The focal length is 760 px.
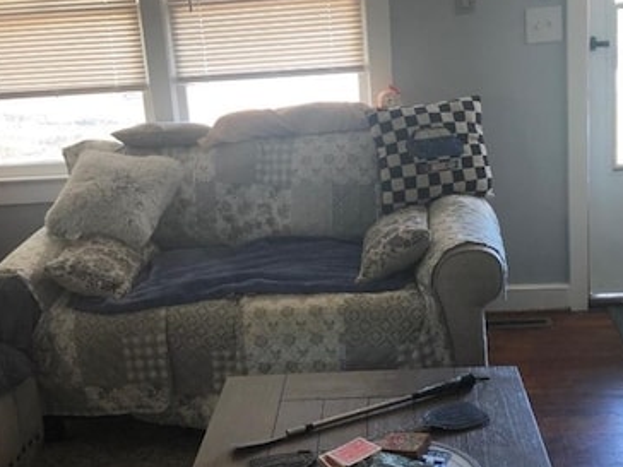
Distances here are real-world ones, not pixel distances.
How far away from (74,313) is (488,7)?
1933mm

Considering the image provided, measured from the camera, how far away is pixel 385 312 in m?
2.15

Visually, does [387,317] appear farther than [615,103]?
No

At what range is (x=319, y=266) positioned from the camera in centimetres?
242

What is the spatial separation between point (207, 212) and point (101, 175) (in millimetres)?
400

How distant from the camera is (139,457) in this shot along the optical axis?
2.29 meters

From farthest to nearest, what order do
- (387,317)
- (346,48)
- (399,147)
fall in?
(346,48)
(399,147)
(387,317)

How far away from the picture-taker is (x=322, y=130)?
2.79m

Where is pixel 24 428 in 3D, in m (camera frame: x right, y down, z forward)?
(-0.83, 0.57, 2.21)

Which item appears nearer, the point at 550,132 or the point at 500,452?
the point at 500,452

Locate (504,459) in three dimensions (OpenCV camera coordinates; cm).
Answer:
(34, 40, 134)

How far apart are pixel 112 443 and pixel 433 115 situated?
5.05 ft

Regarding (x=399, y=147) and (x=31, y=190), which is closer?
(x=399, y=147)

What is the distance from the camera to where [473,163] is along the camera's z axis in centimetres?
262

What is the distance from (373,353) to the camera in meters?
2.17

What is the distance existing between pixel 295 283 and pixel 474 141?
0.88 m

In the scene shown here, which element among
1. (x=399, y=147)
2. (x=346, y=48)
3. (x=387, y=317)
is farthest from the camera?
(x=346, y=48)

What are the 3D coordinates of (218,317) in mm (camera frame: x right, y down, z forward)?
(-273, 245, 2219)

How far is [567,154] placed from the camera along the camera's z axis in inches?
120

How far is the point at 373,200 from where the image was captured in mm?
2708

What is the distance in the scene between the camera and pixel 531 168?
310cm

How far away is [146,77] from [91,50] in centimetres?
26

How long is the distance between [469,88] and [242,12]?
0.99m
